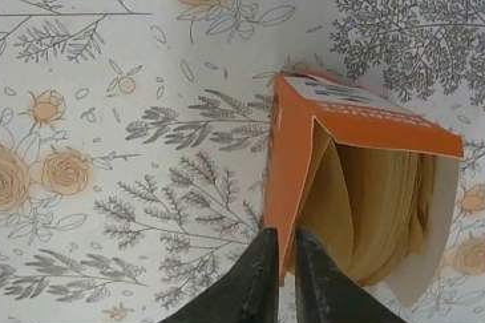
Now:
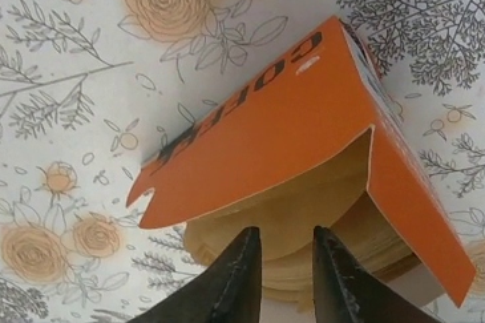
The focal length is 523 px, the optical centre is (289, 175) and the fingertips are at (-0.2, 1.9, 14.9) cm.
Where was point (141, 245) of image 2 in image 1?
[108, 188]
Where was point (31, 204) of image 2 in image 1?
[9, 127]
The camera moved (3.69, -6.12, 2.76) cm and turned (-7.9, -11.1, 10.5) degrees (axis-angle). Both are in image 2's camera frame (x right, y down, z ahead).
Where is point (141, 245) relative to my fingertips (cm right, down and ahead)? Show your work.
Same point in image 1: (108, 188)
Lens distortion: small
Corrected for the turn = (108, 188) rotated by (7.9, 11.1, -10.5) degrees = (214, 139)
Disparity in y = 139 - 245 = -106 px
Pixels from centre = 139 - 175 = -36 px
Depth = (focal length * move down - pixels from centre * move ahead) / disparity = (523 * (-6.12) - (-36) * 2.76) / (-106) = (-3200.76 - (-99.36)) / (-106) = -3101.4 / (-106) = 29.3 cm
Right of the camera = (x - centre x) * depth / focal length = (141 - 289) * 29.3 / 523 = -8.3 cm
Down from the camera = (y - centre y) * depth / focal length = (245 - 175) * 29.3 / 523 = 3.9 cm
Offset = (right, down, depth) - fingertips = (-8.3, 3.9, 29.3) - (-0.2, 1.9, 14.9) = (-8.1, 2.0, 14.4) cm
If I closed now, would that point be between the fingertips? no
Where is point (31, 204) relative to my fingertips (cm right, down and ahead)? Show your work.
Same point in image 1: (9, 127)
Lens distortion: small
Corrected for the turn = (9, 127) rotated by (7.9, 11.1, -10.5) degrees = (115, 100)
Disparity in y = 100 - 204 = -104 px
Pixels from centre = 100 - 175 = -75 px
Depth = (focal length * move down - pixels from centre * move ahead) / disparity = (523 * (-6.12) - (-75) * 2.76) / (-104) = (-3200.76 - (-207)) / (-104) = -2993.76 / (-104) = 28.8 cm
Right of the camera: about -14.4 cm
Down from the camera: about 1.6 cm
Offset = (right, down, depth) - fingertips = (-14.4, 1.6, 28.8) - (-0.2, 1.9, 14.9) = (-14.2, -0.3, 13.9) cm
If I closed now, would that point be between the fingertips? no
